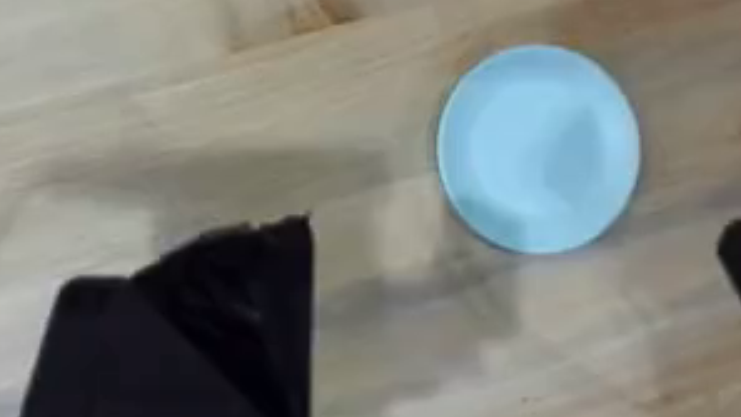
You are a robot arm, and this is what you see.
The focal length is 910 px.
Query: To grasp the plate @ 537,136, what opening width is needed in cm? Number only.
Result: 11.4
